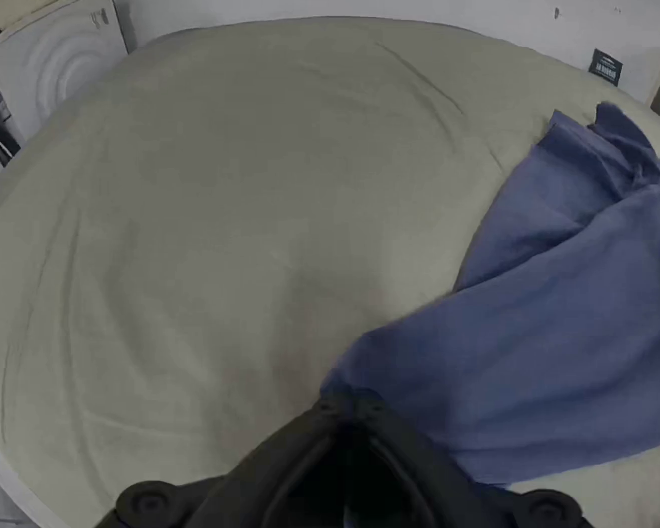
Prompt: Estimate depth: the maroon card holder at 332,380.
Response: I don't see any maroon card holder in this image.

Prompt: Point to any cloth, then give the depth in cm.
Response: 403,364, 12.6cm

